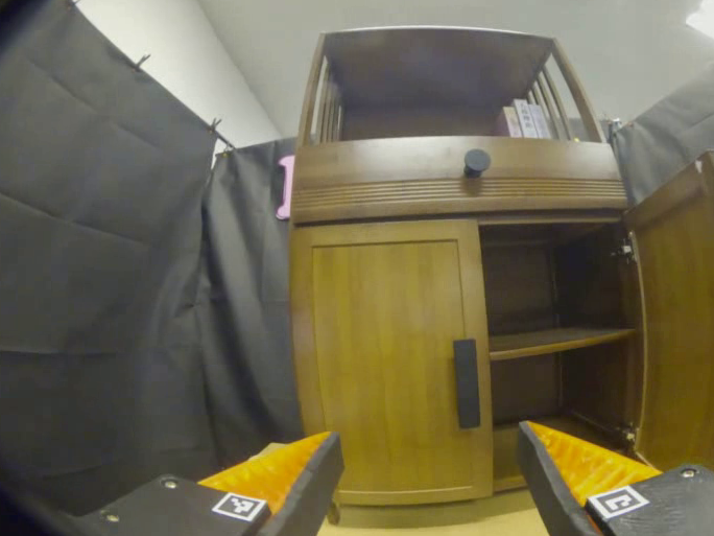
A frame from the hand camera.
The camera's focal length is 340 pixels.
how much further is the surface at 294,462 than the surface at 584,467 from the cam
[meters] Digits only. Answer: 0.037
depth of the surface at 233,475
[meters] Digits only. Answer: 0.100
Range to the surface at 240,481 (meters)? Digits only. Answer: 0.098
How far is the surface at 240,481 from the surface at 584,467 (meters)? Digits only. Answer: 0.130
